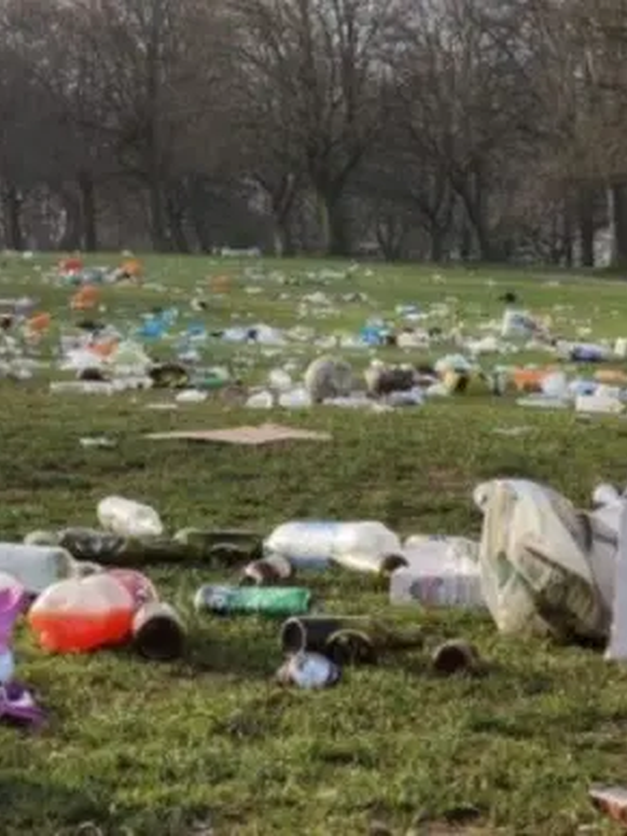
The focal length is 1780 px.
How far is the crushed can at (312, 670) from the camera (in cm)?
487.9
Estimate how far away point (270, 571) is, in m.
6.54
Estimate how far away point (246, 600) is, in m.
5.87
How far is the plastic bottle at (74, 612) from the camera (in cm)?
534.8
